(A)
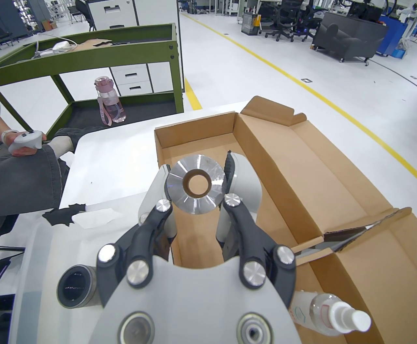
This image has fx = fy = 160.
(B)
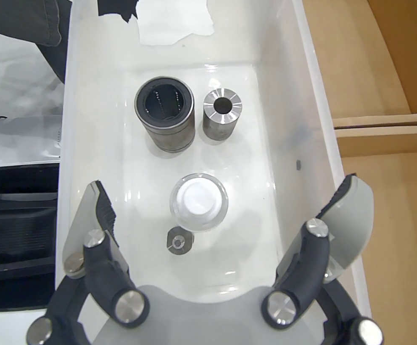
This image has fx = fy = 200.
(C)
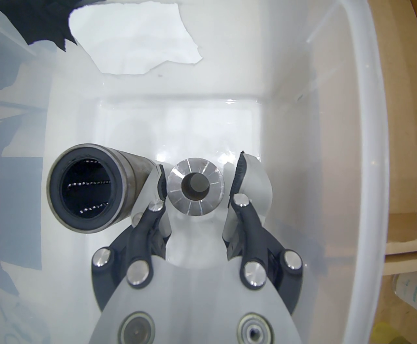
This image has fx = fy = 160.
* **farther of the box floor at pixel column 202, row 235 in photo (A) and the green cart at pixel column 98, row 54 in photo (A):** the green cart
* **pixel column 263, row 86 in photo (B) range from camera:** 0.249m
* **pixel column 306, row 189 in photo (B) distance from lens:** 0.173m
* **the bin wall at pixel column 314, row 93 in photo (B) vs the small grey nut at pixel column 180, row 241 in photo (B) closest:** the bin wall
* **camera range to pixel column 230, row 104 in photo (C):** 0.153m
